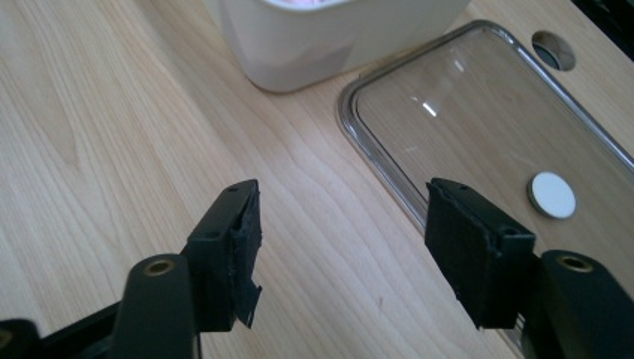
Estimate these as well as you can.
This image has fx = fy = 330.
| the disc at (552, 196)_width | 3.8 cm |
| distance camera to the disc at (552, 196) | 23.7 cm |
